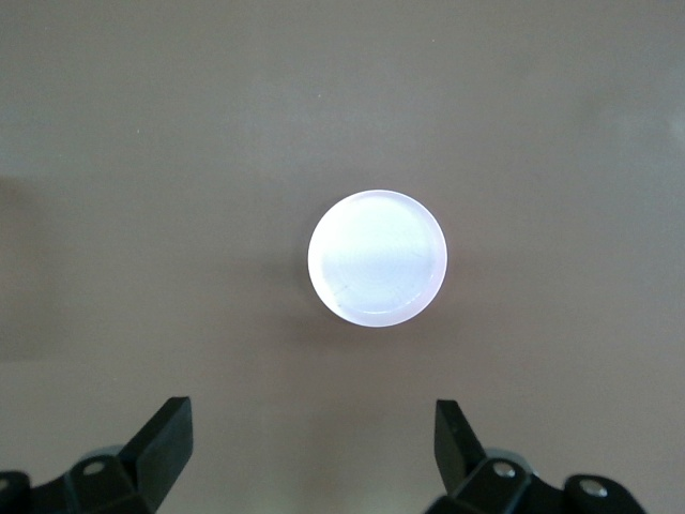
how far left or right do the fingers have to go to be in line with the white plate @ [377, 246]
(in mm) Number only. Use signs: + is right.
58
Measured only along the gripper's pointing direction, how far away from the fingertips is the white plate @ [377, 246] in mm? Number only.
405
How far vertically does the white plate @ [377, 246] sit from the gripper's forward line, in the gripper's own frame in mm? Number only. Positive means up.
29
